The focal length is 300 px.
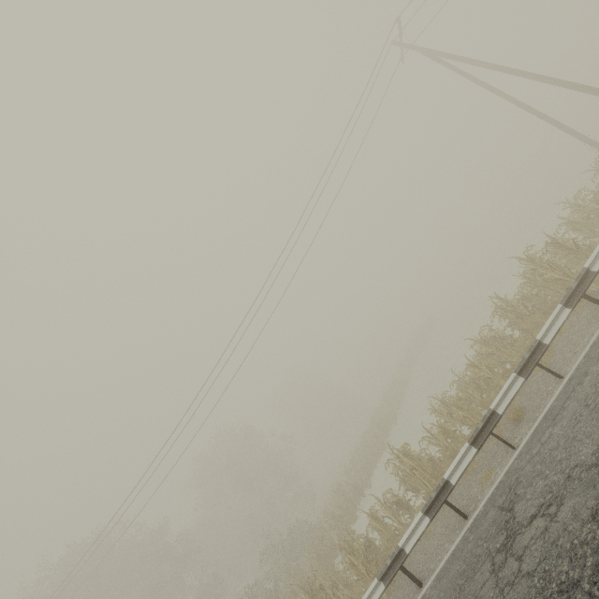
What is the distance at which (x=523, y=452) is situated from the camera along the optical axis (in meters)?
6.43

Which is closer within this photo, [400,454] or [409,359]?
[400,454]

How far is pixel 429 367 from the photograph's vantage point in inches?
1248

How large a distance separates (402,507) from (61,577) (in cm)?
3242

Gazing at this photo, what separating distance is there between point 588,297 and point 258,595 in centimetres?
2482

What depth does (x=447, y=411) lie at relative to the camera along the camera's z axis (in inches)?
472

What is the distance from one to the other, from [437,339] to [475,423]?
32.1m

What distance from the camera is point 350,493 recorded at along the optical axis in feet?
67.7

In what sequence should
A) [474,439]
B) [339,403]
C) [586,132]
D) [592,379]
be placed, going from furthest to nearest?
[339,403] > [586,132] > [474,439] > [592,379]

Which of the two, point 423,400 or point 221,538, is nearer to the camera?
point 423,400

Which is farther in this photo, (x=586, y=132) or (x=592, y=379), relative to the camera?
(x=586, y=132)

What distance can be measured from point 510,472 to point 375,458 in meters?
20.0

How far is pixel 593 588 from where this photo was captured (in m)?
3.46

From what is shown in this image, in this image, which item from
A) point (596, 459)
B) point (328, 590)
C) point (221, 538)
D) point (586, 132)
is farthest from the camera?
point (221, 538)

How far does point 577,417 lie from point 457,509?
3655 mm

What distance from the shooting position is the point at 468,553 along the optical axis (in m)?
6.04

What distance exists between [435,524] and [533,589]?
4995 millimetres

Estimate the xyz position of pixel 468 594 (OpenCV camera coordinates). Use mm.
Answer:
(2990, 5226, 5301)

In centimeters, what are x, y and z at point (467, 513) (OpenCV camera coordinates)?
(413, 526, 737)

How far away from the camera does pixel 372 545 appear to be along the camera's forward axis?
1128 cm

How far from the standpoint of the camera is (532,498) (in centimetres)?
529
